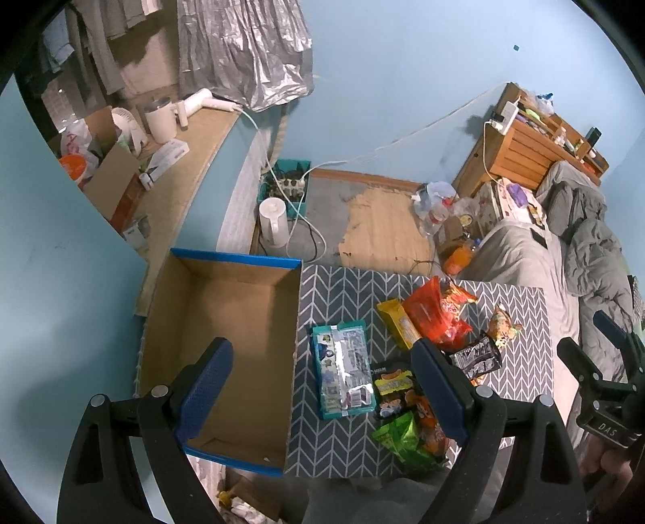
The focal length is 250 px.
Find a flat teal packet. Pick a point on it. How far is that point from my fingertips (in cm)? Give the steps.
Where the fingertips would meet: pixel (320, 336), depth ≈ 13.1 cm
Flat teal packet: pixel (344, 371), depth ≈ 37.3 cm
Forward = object depth - fingertip depth = 37.3 - 13.1 = 24.2 cm
Right of the fingertips ≈ 3.9 cm
Down from the fingertips ≈ 12.5 cm
Straight-line distance = √(forward² + right² + down²) = √(24.2² + 3.9² + 12.5²) = 27.5 cm
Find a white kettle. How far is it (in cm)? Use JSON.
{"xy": [273, 222], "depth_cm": 103.1}
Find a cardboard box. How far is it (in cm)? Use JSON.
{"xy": [225, 319], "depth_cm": 40.9}
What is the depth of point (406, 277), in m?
0.470
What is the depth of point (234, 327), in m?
0.405
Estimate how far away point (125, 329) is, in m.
0.333
